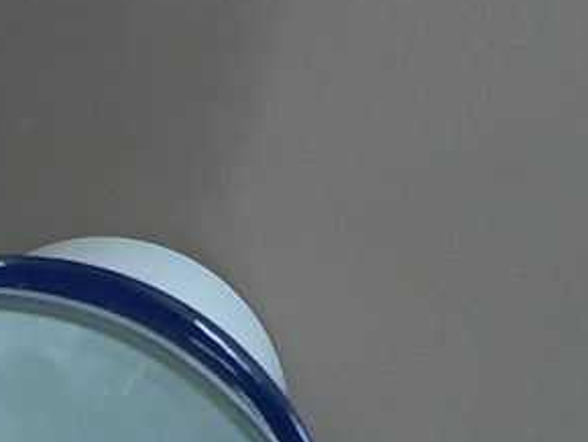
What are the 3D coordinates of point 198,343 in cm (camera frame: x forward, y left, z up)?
(18.2, 1.8, -2.3)

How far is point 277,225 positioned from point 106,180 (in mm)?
47

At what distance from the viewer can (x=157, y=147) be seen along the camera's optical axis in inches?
9.87

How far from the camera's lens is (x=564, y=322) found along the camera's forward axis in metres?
0.26

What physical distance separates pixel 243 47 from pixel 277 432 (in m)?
0.11

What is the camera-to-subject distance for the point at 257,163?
25.2 cm

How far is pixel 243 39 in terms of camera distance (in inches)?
9.80

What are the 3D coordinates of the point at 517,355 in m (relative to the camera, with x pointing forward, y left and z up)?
(0.260, -0.059, -0.035)

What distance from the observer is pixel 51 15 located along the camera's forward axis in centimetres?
24.6

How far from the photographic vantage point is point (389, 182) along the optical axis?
0.25m

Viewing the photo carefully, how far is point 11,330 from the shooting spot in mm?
176

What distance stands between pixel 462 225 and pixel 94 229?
0.322 ft

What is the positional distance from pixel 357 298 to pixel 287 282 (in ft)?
0.06

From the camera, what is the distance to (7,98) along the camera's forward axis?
0.813ft

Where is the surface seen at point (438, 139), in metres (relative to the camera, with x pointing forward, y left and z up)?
(0.253, -0.038, 0.022)

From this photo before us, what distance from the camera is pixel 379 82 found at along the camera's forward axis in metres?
0.25

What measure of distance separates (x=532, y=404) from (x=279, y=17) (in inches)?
4.83

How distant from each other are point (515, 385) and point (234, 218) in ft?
0.28
